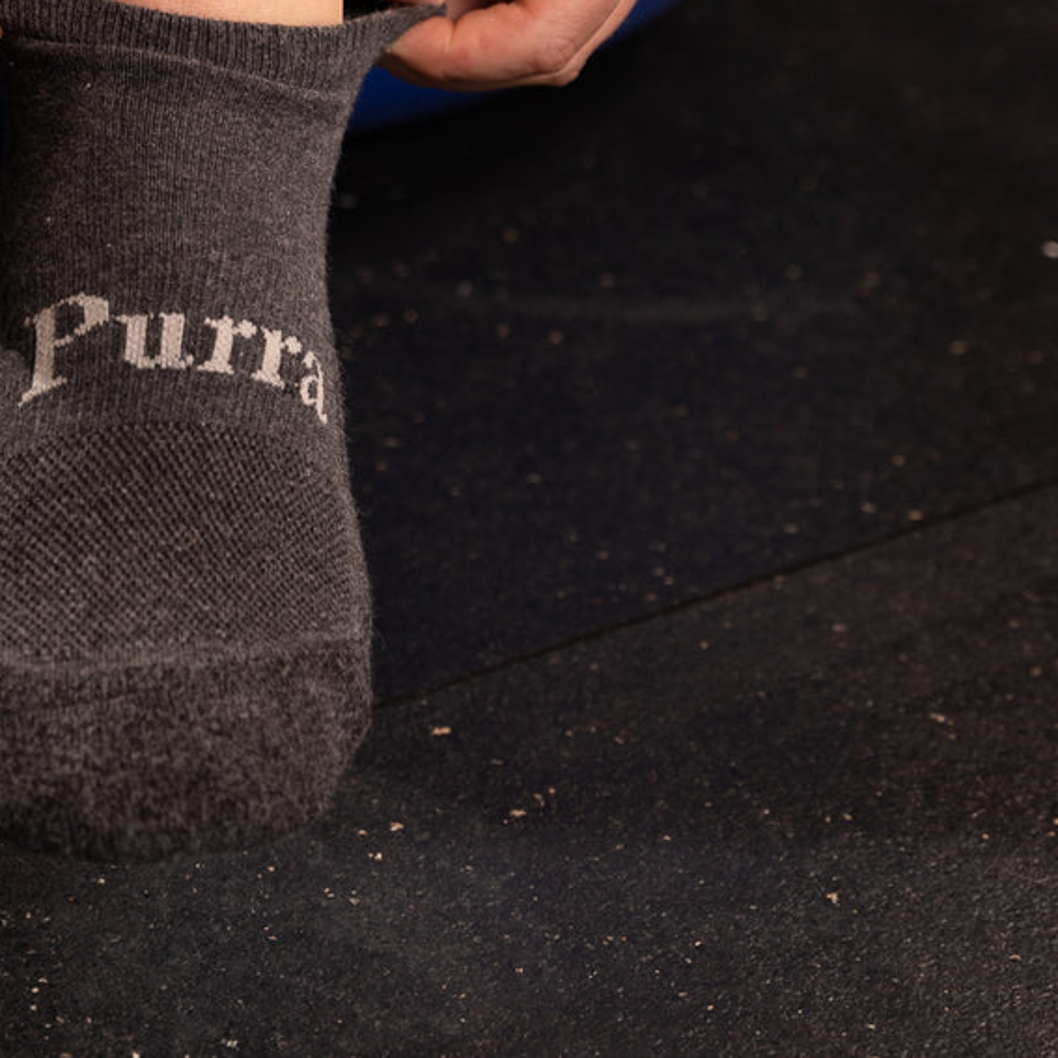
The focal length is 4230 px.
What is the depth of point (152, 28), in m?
0.893
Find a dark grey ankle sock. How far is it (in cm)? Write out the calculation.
Location: (153, 430)
Edge pixels: (146, 849), (163, 17)
Size in the image = √((163 − 146)² + (849 − 17)²) = 832 px
True size ≈ 17.5 cm
Distance from the camera = focal length × true size ÷ size in the image = 4230 × 17.5 ÷ 832 = 89.0 cm
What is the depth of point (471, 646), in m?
1.025
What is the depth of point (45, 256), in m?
0.908
